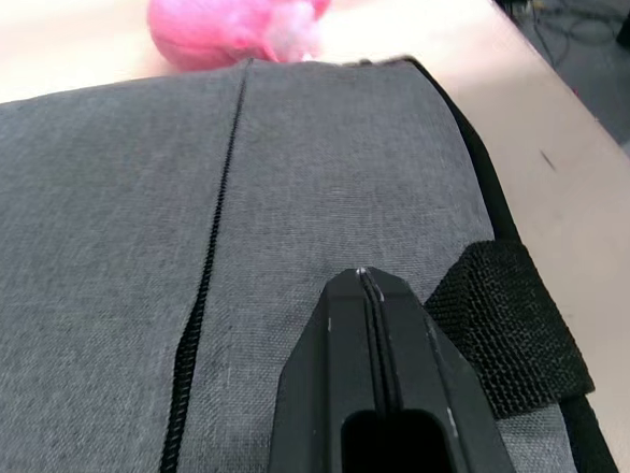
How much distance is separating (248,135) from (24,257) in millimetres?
73

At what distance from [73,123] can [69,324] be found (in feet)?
0.29

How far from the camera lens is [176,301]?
101 millimetres

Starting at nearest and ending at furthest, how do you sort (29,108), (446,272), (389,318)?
(389,318) → (446,272) → (29,108)

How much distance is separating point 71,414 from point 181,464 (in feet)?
0.08

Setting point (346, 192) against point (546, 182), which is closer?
point (346, 192)

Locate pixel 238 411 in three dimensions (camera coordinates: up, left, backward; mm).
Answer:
(-35, 15, -84)

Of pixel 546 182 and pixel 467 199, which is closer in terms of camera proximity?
pixel 467 199

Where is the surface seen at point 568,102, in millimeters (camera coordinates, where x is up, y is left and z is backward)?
(64, -121, -199)

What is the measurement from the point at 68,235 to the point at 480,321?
4.26 inches

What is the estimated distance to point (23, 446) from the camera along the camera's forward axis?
0.267ft

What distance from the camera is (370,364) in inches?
2.50

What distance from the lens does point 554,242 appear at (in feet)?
0.49

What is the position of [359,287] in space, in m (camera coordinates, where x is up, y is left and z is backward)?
(-0.010, -0.009, -0.081)

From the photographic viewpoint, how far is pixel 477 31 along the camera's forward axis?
24.5 cm

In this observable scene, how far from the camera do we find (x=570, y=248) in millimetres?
147

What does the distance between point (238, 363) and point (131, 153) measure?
3.38 inches

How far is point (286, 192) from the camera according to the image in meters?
0.12

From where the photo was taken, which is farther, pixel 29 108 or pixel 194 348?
pixel 29 108

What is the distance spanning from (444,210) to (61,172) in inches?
4.68

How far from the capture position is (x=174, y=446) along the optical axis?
0.08 metres

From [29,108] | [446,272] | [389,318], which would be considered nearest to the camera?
[389,318]

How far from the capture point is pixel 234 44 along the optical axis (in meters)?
0.20
